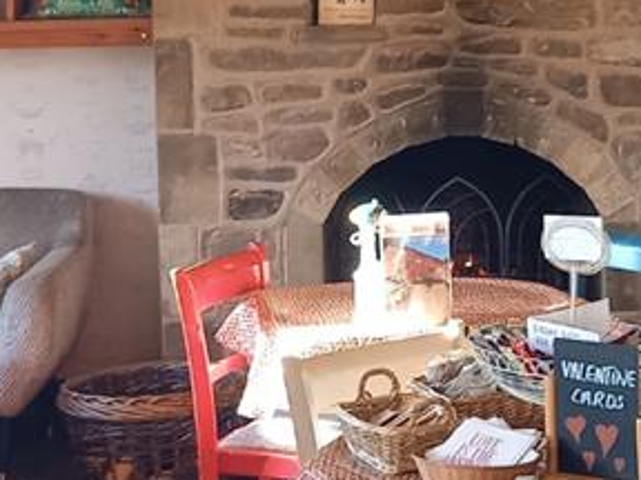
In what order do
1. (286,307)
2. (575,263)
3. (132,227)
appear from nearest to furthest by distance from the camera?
(575,263) → (286,307) → (132,227)

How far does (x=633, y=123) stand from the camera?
6129 millimetres

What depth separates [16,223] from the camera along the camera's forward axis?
6803 millimetres

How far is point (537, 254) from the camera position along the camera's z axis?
21.3 feet

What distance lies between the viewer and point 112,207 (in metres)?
6.97

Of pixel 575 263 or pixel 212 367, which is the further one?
pixel 212 367

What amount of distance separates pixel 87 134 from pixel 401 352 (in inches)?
133

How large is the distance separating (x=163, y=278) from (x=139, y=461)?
87 centimetres

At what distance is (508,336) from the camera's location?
359 centimetres

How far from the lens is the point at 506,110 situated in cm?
621

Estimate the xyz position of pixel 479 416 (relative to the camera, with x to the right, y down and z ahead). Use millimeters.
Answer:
(278, 308, 3363)

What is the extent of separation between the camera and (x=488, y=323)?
15.3ft

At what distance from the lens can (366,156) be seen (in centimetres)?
620

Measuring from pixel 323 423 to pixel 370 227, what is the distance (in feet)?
3.53

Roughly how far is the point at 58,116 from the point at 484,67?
5.46 ft

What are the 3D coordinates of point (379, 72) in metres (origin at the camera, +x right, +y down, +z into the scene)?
(0.19, -0.54, 6.17)

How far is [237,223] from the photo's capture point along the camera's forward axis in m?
6.22

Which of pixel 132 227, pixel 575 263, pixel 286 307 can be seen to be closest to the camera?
pixel 575 263

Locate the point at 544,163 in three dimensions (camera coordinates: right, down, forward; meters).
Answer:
(0.75, -0.26, 6.43)

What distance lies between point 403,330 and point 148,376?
166cm

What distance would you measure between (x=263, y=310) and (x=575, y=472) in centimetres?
187

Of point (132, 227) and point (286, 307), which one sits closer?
point (286, 307)
